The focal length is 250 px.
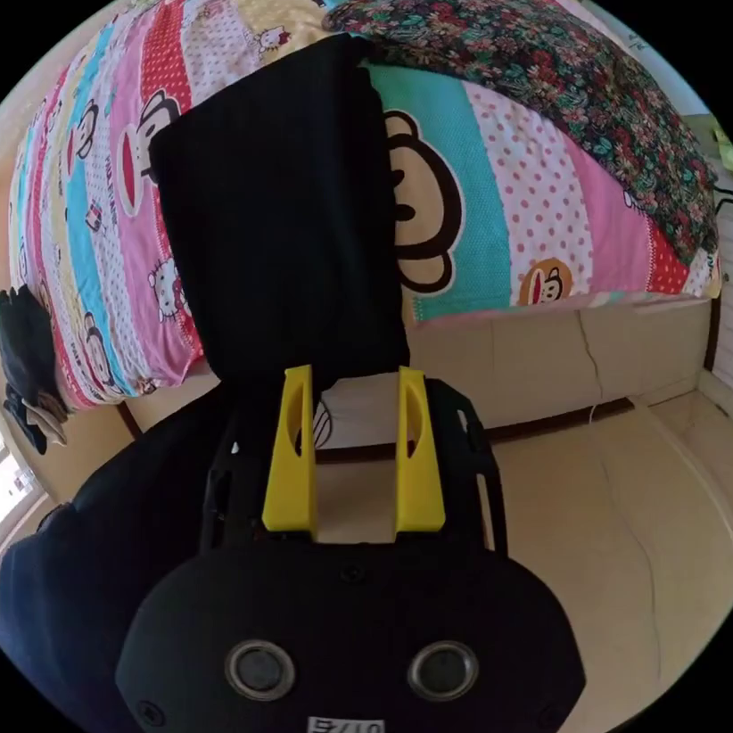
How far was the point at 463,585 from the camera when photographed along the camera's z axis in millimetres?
38

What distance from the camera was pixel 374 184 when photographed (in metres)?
0.148

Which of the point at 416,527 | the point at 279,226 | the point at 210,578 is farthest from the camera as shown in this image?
the point at 279,226

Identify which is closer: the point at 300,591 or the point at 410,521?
the point at 300,591

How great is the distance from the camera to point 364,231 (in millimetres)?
163

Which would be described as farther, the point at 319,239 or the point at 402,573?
the point at 319,239

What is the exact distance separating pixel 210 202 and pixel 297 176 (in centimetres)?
7.7

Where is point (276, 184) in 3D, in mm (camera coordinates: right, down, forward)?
(-63, -134, 147)

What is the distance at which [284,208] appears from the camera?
15.7 cm

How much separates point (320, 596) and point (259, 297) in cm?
20.2

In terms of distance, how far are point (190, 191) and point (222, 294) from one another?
0.320 feet

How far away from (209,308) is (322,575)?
22.5cm

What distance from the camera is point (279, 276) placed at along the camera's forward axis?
183mm

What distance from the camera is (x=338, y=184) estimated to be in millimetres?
144

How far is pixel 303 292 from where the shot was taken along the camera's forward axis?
0.189 meters

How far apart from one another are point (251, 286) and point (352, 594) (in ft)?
0.682

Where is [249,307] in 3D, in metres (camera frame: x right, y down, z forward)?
(-0.099, -0.051, 0.194)

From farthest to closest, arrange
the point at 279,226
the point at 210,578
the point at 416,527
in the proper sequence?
the point at 279,226 → the point at 416,527 → the point at 210,578

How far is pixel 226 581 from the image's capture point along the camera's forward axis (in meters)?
0.035

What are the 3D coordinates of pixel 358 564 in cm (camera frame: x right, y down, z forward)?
(-0.1, 4.2, 4.3)

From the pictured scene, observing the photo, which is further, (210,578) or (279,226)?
(279,226)

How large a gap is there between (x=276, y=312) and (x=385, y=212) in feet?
0.381

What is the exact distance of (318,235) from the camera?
0.168 metres
